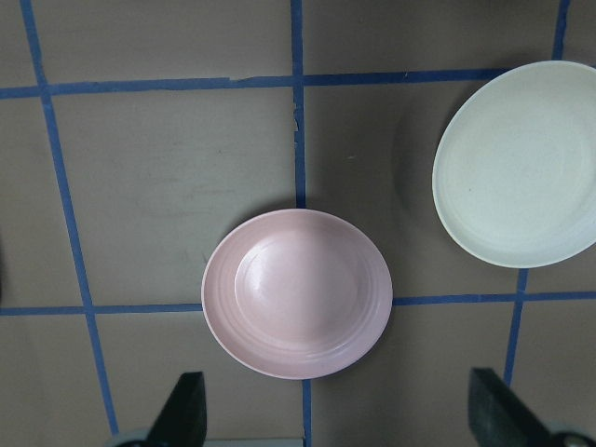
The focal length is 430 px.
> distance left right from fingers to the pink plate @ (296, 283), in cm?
Approximately 1.7cm left.
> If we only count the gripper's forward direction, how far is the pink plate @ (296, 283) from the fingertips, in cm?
About 31.6cm along the axis.
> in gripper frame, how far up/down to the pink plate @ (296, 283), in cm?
Go 4.1cm down.
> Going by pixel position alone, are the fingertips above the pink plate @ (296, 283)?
No.
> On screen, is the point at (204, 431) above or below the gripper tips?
In the image, the point at (204, 431) is below the gripper tips.
